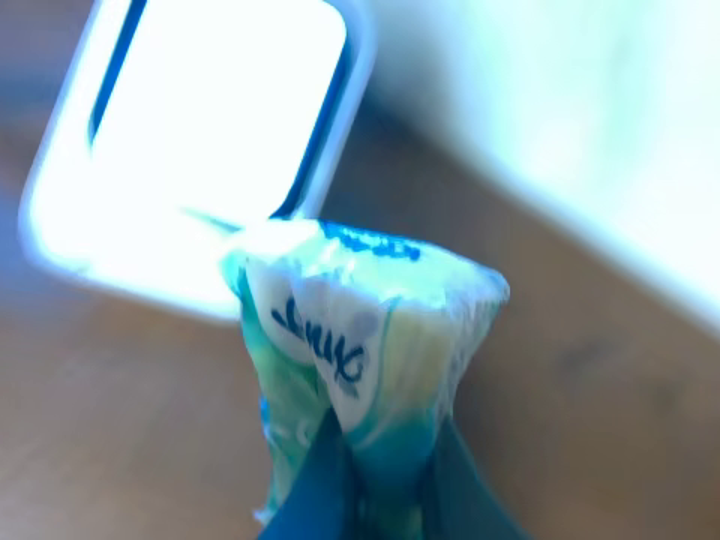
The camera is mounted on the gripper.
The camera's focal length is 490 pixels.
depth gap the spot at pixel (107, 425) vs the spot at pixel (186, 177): 33 millimetres
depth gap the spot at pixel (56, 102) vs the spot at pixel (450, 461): 144 millimetres
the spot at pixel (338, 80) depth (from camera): 190 millimetres
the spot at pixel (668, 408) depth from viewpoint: 344 millimetres
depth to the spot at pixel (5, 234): 196 millimetres
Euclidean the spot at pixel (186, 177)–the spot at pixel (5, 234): 90 millimetres
